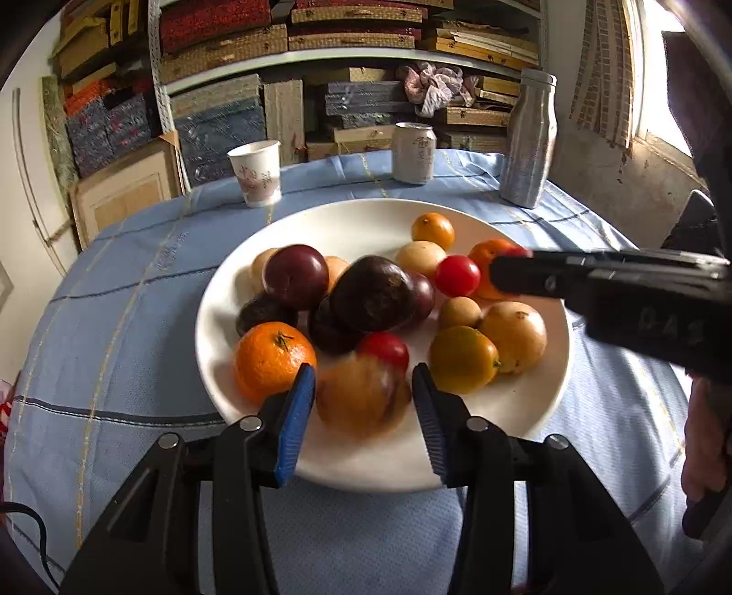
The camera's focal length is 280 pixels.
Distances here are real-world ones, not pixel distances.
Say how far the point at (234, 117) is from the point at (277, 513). 1289 mm
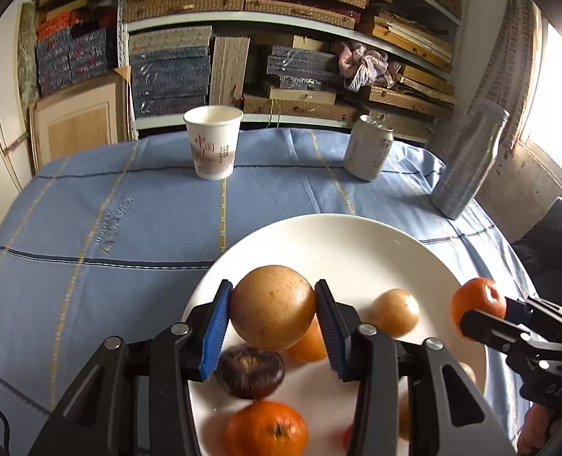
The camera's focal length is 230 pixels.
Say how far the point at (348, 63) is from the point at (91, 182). 1171 mm
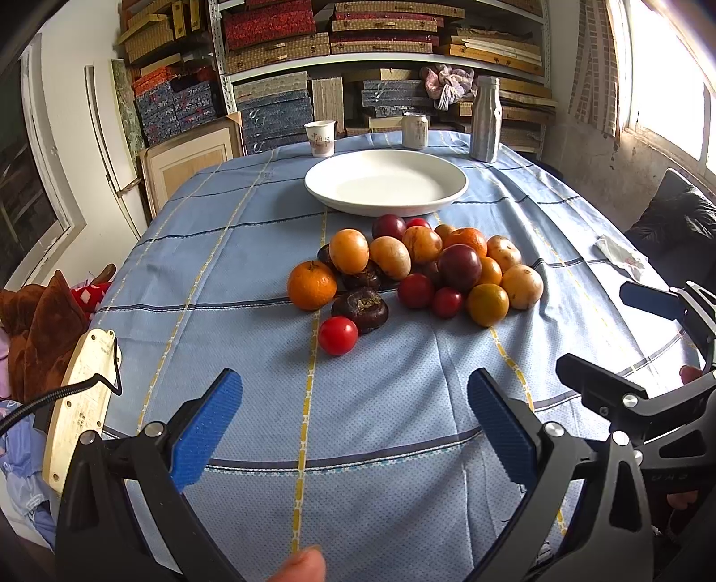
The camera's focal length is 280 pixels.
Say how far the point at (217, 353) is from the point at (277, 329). 62 mm
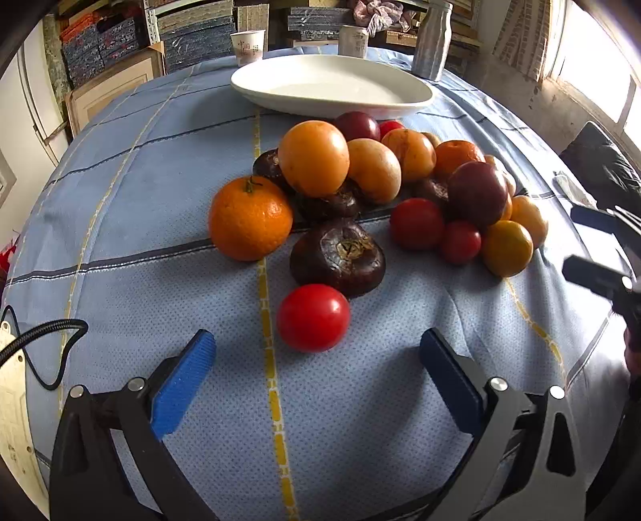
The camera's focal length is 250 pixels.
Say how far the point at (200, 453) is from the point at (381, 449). 80 mm
